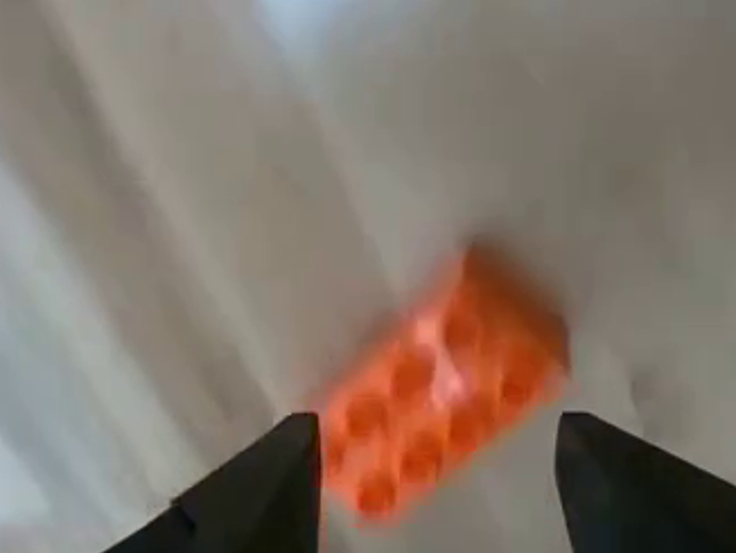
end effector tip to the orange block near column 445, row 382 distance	2.2 in
